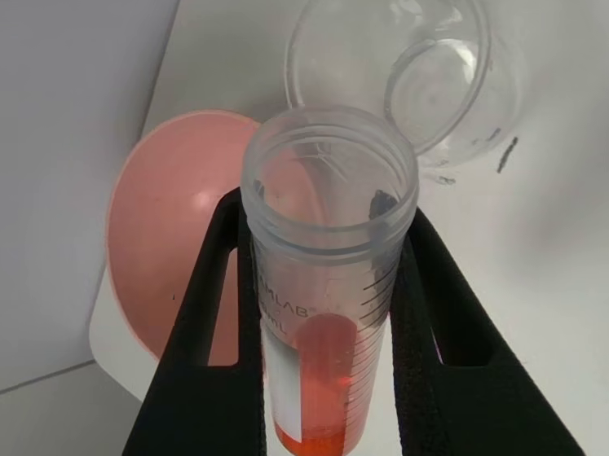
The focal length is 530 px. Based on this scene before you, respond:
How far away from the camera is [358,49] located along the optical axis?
0.877 feet

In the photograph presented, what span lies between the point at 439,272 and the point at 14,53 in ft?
0.95

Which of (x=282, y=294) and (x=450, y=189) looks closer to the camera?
(x=282, y=294)

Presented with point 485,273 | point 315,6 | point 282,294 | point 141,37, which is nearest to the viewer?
point 282,294

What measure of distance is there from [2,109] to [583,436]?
364 mm

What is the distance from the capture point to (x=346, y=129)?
118mm

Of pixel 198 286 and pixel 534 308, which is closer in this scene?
pixel 198 286

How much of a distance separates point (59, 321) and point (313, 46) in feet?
1.01

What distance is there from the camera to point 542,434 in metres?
0.07

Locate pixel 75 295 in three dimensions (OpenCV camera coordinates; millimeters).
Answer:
(-184, 54, 411)

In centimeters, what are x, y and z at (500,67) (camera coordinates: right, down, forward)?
(10.2, -8.4, 28.0)

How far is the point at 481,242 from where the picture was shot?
0.29 m

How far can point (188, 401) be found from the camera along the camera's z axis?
0.238ft

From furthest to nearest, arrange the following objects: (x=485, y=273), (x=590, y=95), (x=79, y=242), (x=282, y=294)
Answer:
1. (x=79, y=242)
2. (x=485, y=273)
3. (x=590, y=95)
4. (x=282, y=294)

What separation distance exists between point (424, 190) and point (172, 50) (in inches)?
8.47

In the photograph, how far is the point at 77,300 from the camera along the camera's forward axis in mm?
416

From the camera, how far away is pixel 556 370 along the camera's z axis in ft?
0.91

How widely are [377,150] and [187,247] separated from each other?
0.25 metres

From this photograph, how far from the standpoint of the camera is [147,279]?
330mm

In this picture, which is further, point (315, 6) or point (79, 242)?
point (79, 242)

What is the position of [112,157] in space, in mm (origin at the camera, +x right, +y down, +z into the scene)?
(-144, -53, 386)

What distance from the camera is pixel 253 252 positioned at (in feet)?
0.36

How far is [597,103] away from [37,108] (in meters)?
0.31
